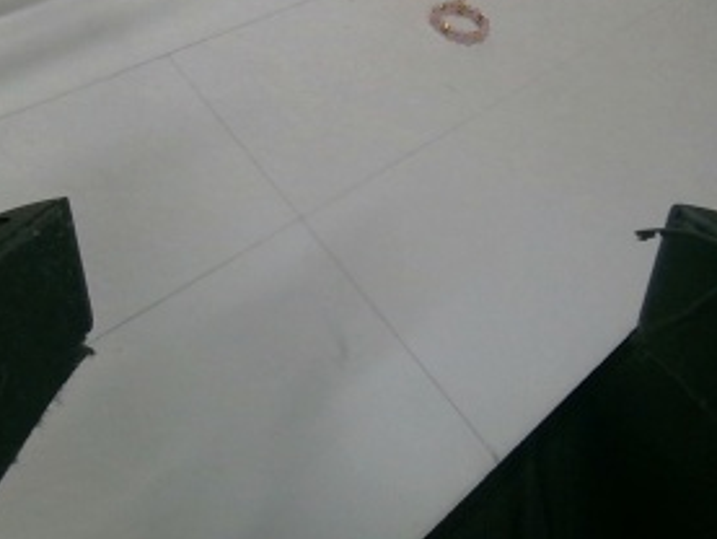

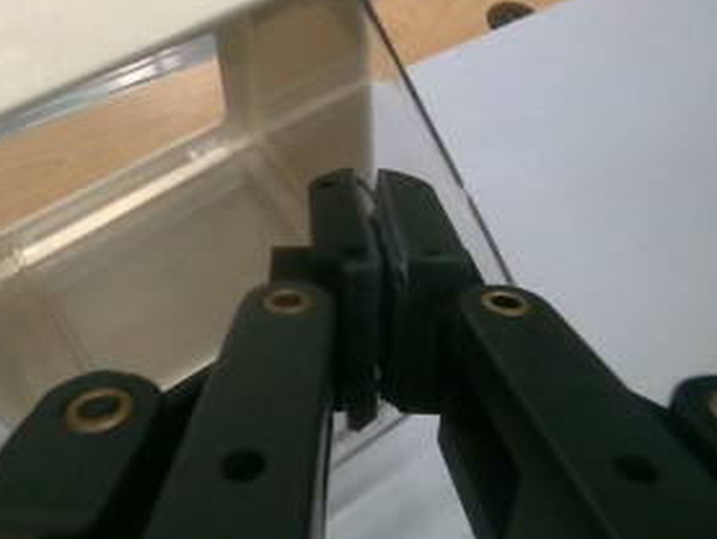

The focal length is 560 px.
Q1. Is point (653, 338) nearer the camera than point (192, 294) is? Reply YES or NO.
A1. NO.

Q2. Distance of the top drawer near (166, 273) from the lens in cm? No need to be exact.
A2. About 23 cm.

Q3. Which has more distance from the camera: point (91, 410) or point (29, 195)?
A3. My answer is point (29, 195).

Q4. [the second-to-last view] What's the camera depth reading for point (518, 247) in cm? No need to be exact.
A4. Close to 23 cm.

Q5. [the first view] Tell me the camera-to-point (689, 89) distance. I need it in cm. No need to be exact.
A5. The depth is 30 cm.

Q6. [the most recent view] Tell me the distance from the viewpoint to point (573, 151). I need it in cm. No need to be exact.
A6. 43 cm, roughly.

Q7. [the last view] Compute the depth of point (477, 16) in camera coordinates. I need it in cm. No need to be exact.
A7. Depth: 51 cm.

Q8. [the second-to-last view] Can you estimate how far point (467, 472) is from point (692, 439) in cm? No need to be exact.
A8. Around 9 cm, point to point.

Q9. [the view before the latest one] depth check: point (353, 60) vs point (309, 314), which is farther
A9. That would be point (353, 60).

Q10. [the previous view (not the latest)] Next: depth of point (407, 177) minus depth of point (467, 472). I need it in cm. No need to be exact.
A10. Just about 5 cm.

